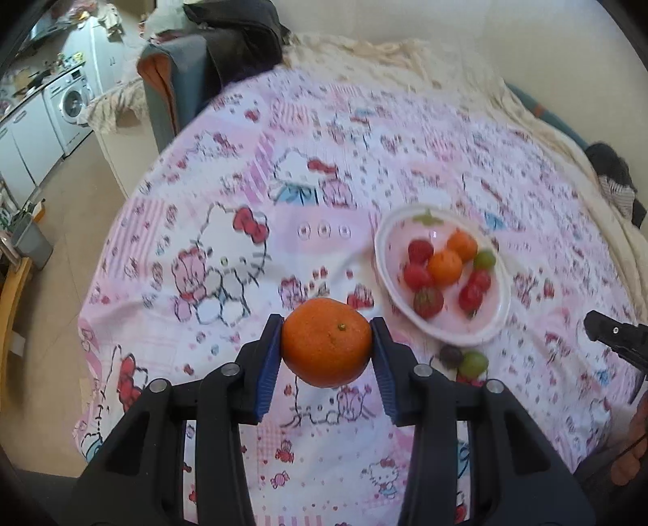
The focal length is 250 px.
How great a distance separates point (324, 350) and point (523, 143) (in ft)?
3.422

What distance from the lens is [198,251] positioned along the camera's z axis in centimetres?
23.1

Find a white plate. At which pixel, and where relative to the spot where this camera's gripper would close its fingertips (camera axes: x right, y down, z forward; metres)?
(387, 267), offset (0.068, -0.026, 0.139)

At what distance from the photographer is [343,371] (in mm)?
96

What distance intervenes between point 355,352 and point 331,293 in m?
0.152

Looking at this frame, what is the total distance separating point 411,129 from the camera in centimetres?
48.1

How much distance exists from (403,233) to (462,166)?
0.852ft

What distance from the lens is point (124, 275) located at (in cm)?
20.1

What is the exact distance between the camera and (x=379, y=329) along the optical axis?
0.106 meters

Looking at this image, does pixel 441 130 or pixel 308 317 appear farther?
pixel 441 130

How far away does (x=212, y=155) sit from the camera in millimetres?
293

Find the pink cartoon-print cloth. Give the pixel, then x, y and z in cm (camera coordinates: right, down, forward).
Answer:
[243, 211], at (-9.0, -5.3, 25.9)

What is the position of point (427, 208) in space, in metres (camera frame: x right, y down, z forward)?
(0.142, -0.071, 0.323)

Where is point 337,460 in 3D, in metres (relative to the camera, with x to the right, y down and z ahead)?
(0.009, 0.160, 0.151)

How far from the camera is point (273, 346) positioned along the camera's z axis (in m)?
0.094

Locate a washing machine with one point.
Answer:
[71, 101]

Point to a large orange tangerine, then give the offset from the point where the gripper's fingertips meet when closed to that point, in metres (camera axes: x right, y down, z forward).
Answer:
(326, 346), offset (0.001, 0.000, -0.035)

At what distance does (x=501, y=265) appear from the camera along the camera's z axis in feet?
0.936

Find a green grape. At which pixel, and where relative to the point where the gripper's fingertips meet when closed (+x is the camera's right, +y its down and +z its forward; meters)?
[473,363], offset (0.147, 0.069, 0.071)

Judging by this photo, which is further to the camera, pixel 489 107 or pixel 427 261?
pixel 489 107

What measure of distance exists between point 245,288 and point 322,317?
15.4cm

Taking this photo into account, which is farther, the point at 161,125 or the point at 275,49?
the point at 275,49

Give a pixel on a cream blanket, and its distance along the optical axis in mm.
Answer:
(385, 53), 957 mm
